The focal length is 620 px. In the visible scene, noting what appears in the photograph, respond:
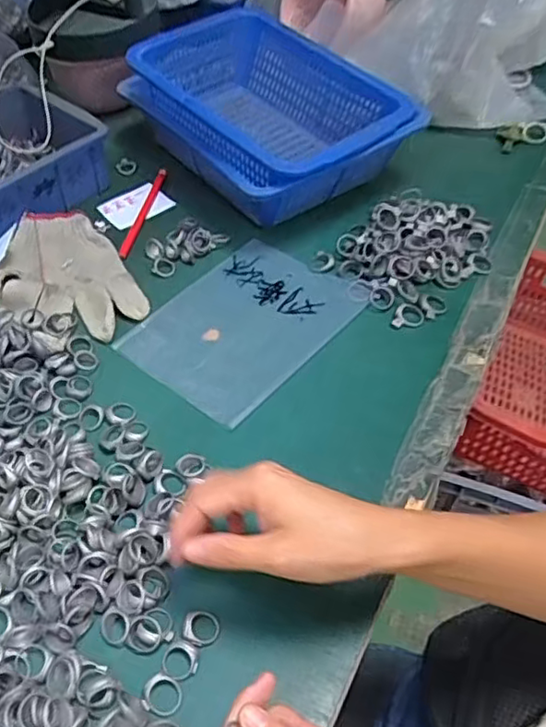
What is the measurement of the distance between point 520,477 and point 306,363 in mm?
613

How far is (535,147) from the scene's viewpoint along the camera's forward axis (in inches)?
30.65

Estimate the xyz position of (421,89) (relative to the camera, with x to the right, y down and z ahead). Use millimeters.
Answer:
(174, -330, 799)

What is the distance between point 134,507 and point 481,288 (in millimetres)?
383

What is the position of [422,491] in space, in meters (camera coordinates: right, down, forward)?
(0.106, 0.094, 0.459)

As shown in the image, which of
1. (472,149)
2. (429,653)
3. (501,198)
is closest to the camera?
(429,653)

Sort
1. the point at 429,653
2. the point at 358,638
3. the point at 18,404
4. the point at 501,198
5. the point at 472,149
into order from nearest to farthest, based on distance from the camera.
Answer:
the point at 358,638
the point at 18,404
the point at 429,653
the point at 501,198
the point at 472,149

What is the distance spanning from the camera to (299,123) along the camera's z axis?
771 millimetres

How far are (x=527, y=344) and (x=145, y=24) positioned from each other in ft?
2.969

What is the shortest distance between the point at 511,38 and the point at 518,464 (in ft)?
1.894

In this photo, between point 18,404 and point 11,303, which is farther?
point 11,303

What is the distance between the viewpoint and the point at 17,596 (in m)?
0.385

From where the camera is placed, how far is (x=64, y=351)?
1.772 feet

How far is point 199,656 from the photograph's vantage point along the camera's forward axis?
1.214ft

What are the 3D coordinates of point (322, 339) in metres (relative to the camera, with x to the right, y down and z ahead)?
(0.041, -0.020, 0.562)

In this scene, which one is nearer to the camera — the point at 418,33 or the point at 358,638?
the point at 358,638

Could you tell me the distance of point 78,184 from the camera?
68.6 cm

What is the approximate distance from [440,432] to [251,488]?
0.214 meters

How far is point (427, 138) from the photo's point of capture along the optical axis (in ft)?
2.587

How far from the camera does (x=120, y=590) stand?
0.392 meters

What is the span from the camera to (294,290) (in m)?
0.607

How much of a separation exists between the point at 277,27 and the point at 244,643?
2.260 ft

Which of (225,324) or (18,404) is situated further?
(225,324)
